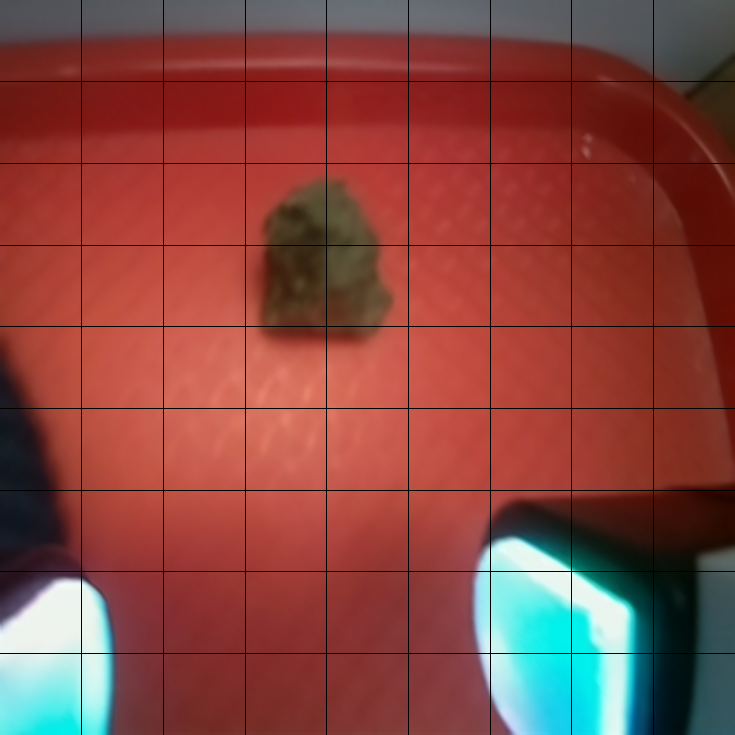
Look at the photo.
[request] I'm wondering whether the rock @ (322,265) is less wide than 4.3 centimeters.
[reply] Yes.
